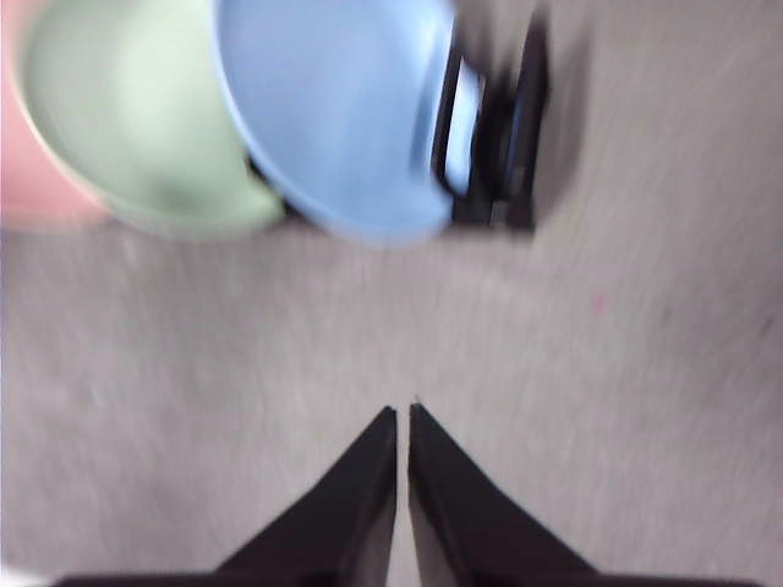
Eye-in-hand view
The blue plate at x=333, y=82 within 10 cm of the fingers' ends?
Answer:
no
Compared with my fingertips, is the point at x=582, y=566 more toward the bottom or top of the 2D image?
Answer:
bottom
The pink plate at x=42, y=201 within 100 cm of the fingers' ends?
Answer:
yes
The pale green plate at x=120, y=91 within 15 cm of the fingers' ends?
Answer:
no
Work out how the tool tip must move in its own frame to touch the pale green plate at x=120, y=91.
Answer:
left 18.6 cm, then up 6.3 cm, then forward 28.6 cm
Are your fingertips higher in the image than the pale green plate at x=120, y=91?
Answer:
no
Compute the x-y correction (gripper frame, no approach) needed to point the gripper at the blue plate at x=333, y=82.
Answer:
left 4.2 cm, then up 6.9 cm
